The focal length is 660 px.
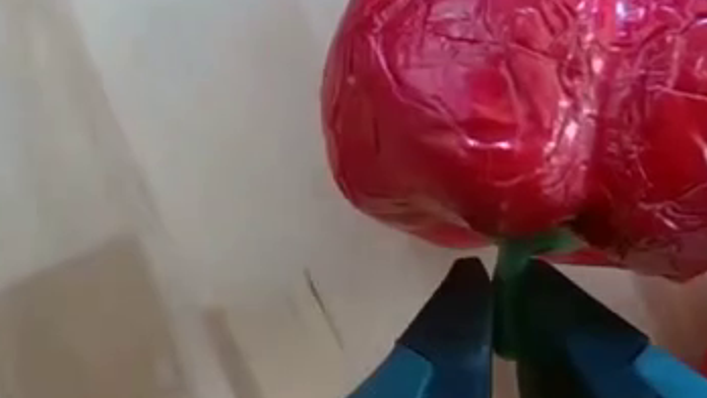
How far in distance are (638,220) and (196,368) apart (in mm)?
100

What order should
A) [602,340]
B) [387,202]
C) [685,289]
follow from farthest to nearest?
[685,289], [387,202], [602,340]

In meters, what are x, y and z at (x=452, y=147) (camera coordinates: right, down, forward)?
(0.012, -0.006, 0.081)

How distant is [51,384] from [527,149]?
0.379ft

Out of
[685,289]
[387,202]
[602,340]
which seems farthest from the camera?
[685,289]

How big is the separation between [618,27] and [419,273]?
2.96 inches

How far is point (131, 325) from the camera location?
14.6 cm

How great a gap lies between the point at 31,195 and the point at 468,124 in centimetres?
10.5

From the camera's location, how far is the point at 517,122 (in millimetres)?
80

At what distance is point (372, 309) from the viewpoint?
5.66 inches

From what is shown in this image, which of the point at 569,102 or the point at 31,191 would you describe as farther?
the point at 31,191

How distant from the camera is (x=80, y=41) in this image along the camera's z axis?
149 millimetres

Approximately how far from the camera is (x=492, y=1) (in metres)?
0.083

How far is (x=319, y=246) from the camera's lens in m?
0.145

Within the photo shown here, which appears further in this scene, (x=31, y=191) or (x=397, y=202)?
(x=31, y=191)

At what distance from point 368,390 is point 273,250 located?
0.082m

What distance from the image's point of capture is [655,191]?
80 mm

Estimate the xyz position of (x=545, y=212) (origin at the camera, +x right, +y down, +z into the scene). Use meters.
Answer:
(0.024, 0.002, 0.081)

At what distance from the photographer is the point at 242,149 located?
0.479ft

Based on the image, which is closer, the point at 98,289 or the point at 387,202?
the point at 387,202

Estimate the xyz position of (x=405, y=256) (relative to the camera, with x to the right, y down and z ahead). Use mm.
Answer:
(12, 12, 143)

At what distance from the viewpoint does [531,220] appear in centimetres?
8.2

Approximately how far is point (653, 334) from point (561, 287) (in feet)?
0.214
